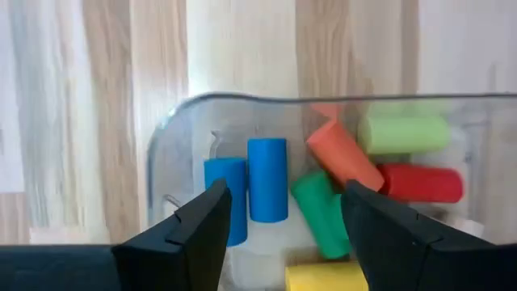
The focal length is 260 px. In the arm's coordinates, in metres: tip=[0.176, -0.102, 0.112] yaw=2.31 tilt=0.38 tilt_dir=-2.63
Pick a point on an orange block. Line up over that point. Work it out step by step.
Orange block: at (343, 153)
Spot straight below the gripper: (266, 176)
Offset right in the picture ≈ 0.058 m
Offset up in the picture ≈ 0.016 m
Picture right, in the arm's axes = (cos(yaw), sin(yaw)) = (cos(2.31), sin(2.31)) = (-0.674, 0.739)
Picture up, in the arm's axes = (-sin(yaw), cos(yaw)) = (-0.739, -0.674)
Move = offset right × picture right + offset up × picture up = 0.058 × (-0.674, 0.739) + 0.016 × (-0.739, -0.674) = (-0.051, 0.032) m
Goal = tip + move = (0.176, -0.102) + (-0.051, 0.032) = (0.125, -0.070) m
Length of the move = √((-0.051)² + 0.032²) = 0.060 m
Lined up before moving (within 0.02 m)? 0.060 ≥ 0.02, so no
